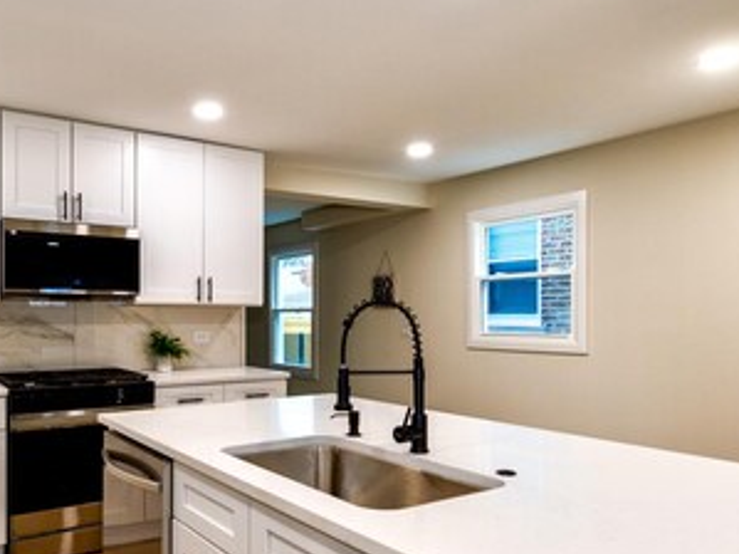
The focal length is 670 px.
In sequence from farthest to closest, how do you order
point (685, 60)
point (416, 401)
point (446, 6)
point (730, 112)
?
point (730, 112) → point (685, 60) → point (446, 6) → point (416, 401)

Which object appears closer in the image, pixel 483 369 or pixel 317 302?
pixel 483 369

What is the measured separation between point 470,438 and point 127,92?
7.78 ft

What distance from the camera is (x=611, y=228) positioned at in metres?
4.38

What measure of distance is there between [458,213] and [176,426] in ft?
11.9

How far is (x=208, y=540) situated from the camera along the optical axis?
1668mm

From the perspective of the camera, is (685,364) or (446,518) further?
(685,364)

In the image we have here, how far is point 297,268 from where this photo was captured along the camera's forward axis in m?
7.10

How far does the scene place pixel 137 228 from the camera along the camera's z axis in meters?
3.79

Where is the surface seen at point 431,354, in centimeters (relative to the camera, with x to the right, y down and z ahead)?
(46, 65, 552)

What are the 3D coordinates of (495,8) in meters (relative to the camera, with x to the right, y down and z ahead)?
(0.42, -0.94, 2.52)

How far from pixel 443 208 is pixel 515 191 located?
0.69 metres

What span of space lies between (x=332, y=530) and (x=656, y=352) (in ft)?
11.0

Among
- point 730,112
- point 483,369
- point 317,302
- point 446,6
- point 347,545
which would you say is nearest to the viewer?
point 347,545

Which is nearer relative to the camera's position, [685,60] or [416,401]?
[416,401]

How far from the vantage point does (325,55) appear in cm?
290

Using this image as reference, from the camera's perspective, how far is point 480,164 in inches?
195

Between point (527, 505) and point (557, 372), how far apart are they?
3403 mm

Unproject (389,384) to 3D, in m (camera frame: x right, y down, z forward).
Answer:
(0.14, 0.97, 5.99)

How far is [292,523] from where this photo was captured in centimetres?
137

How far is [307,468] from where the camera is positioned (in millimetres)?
1995

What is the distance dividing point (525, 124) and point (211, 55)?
193cm

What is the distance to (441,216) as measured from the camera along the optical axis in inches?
217
